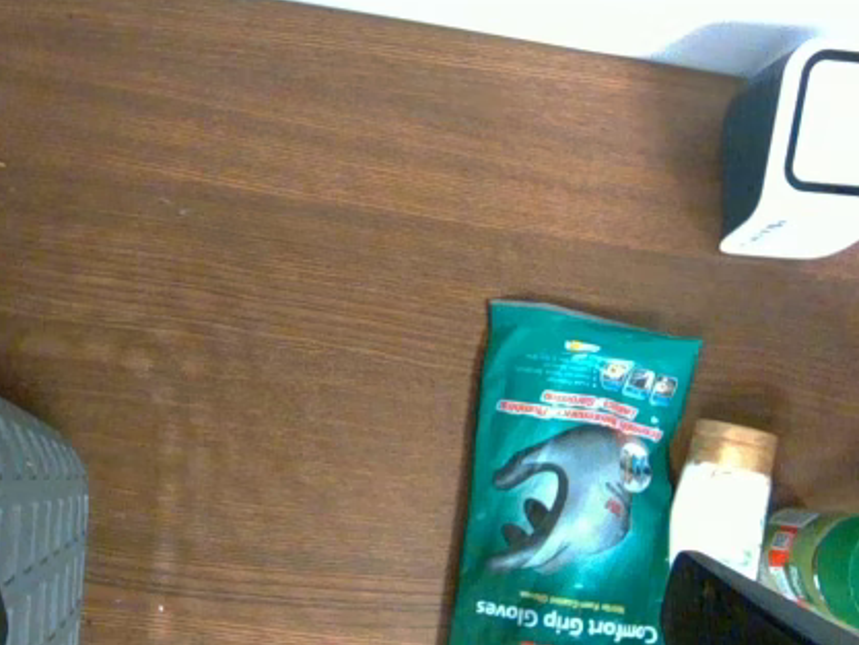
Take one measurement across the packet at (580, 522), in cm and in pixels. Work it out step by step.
True size ≈ 12.4 cm
Opposite edges: (471, 512), (666, 530)
Size in the image = √((666 - 471)² + (530 - 512)²) = 196 px
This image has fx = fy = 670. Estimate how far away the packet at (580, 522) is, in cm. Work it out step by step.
Distance = focal length × true size / size in the image = 670 × 12.4 / 196 = 42.4 cm
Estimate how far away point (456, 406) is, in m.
0.45
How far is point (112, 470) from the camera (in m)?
0.42
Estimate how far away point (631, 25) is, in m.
0.47
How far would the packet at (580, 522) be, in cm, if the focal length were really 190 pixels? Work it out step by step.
Distance = focal length × true size / size in the image = 190 × 12.4 / 196 = 12.0 cm
